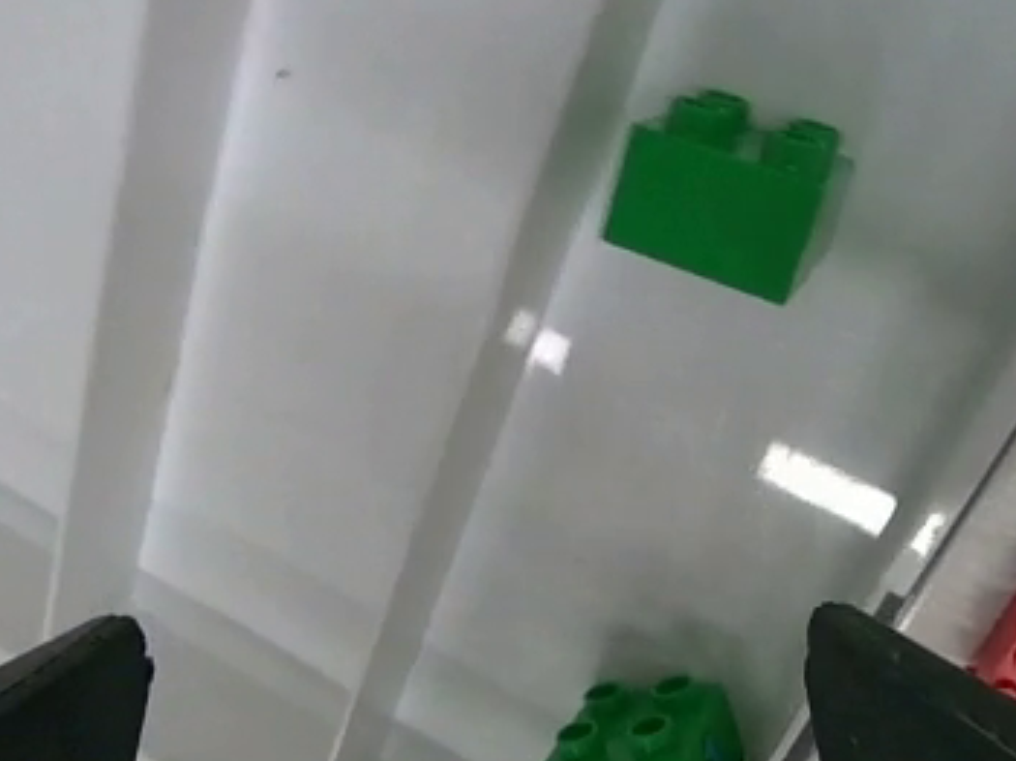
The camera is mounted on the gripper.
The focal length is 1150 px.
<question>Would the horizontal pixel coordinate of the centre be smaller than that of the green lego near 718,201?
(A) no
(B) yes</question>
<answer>B</answer>
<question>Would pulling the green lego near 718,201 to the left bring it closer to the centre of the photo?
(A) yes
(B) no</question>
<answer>A</answer>
